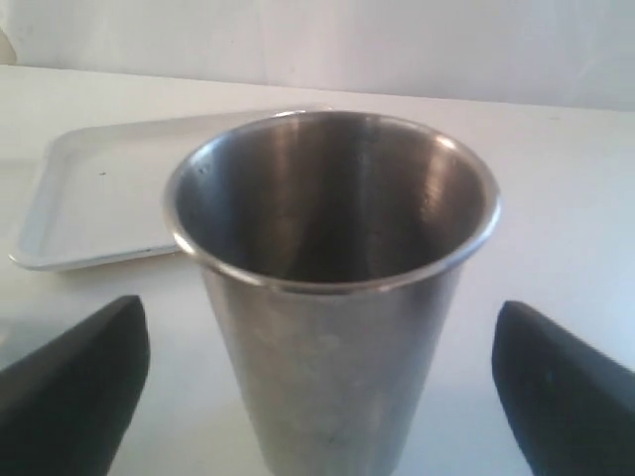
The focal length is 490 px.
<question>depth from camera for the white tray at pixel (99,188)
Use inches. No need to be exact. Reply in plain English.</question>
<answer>From the viewpoint of this photo, the white tray at pixel (99,188) is 14 inches away.</answer>
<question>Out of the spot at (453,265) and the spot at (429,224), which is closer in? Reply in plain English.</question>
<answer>Measured from the camera, the closer of the spot at (453,265) and the spot at (429,224) is the spot at (453,265).</answer>
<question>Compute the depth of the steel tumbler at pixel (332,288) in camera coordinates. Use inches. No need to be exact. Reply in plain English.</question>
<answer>In camera coordinates, the steel tumbler at pixel (332,288) has a depth of 4 inches.</answer>
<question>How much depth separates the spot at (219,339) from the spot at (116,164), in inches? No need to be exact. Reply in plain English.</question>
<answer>Relative to the spot at (219,339), the spot at (116,164) is further back by 6 inches.</answer>
